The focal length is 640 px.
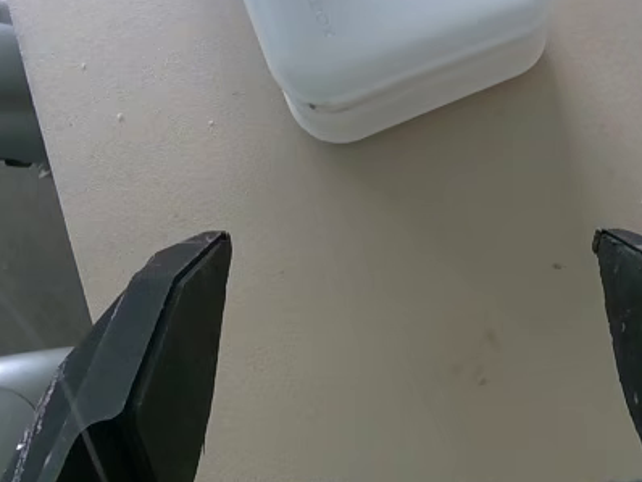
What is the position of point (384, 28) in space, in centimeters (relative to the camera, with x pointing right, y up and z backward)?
(1.9, 6.3, -18.4)

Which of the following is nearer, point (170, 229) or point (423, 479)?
point (423, 479)

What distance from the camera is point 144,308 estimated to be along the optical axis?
95 millimetres

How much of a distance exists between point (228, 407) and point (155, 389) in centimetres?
10.7

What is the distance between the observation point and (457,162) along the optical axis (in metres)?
0.195

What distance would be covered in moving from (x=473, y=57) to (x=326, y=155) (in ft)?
0.181

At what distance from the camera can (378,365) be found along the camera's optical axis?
0.184 m

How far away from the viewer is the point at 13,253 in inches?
44.96

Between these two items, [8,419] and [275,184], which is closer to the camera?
[275,184]

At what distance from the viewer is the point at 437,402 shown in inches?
6.98

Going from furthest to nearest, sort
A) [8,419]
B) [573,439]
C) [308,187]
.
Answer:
[8,419], [308,187], [573,439]

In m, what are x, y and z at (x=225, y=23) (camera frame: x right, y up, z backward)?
(-0.034, 0.078, -0.226)

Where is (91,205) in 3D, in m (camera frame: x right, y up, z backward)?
(-0.076, 0.012, -0.217)

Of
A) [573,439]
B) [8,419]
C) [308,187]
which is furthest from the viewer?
[8,419]

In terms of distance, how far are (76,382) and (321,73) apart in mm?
128

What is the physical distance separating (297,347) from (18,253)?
1083 mm

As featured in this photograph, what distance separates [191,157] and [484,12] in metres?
0.105

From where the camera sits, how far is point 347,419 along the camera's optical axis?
0.594ft

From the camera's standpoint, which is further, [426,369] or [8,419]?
[8,419]

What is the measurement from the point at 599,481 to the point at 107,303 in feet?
0.500

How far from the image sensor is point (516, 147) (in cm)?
19.3

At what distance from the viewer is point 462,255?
0.614ft

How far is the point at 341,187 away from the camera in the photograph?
20.1 cm
